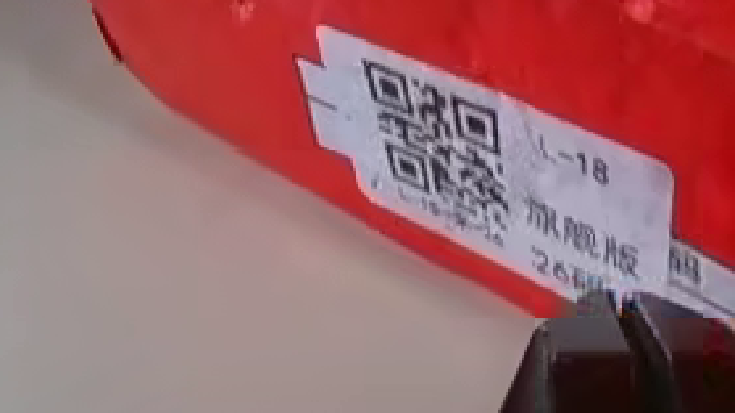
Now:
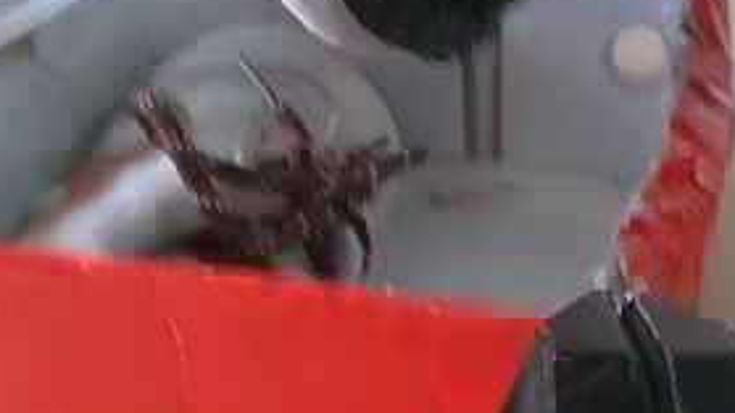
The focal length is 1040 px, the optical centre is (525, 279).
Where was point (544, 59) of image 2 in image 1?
out of view
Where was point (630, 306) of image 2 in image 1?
on the gripper
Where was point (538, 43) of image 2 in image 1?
out of view
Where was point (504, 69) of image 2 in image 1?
out of view
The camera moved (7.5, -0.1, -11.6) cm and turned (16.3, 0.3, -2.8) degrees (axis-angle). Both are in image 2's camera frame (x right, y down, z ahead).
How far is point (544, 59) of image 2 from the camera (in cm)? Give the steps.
In image 1: out of view, so can't triangulate
Depth ≈ 29.4 cm
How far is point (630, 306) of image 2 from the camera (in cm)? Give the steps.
In image 1: it moves with the camera, so can't triangulate
Depth ≈ 9.0 cm
